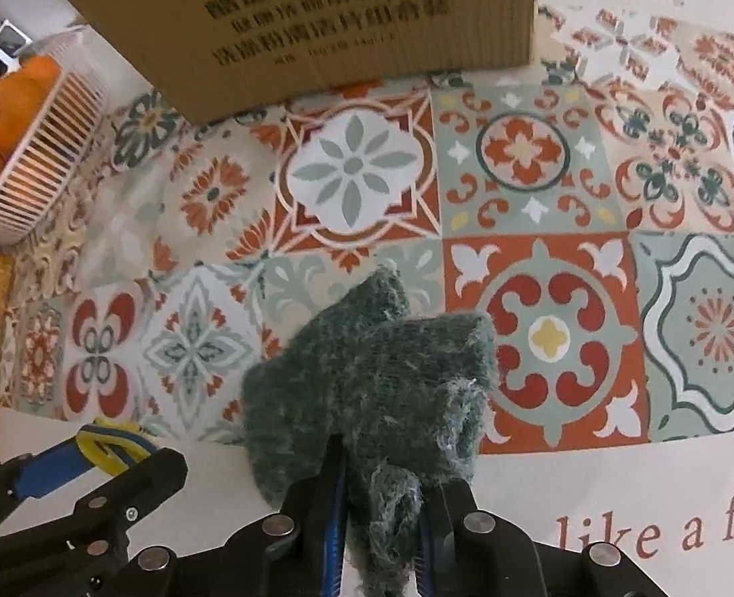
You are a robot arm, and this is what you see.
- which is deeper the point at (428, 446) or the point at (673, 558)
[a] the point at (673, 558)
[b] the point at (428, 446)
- [a]
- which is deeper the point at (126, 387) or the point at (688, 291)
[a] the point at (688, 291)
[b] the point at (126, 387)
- [b]
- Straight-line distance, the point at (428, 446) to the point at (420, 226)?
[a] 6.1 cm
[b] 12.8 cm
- [b]
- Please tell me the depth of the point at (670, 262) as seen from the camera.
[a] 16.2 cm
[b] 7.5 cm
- [a]
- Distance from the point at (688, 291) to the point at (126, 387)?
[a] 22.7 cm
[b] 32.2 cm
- [b]
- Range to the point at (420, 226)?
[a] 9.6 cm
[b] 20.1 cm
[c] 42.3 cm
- [b]
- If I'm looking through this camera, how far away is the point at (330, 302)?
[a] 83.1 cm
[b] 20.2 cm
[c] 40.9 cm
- [b]
